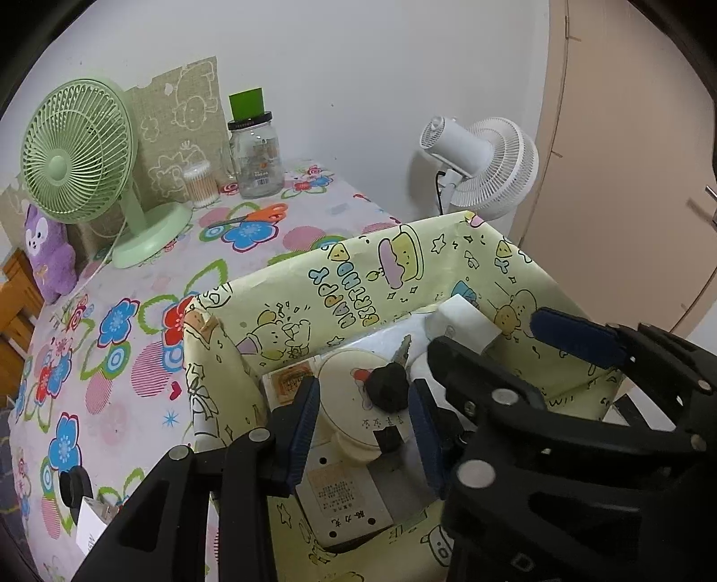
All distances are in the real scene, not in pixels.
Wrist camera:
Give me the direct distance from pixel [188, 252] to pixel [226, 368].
0.279 m
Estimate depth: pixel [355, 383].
0.168 m
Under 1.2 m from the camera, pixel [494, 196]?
Yep
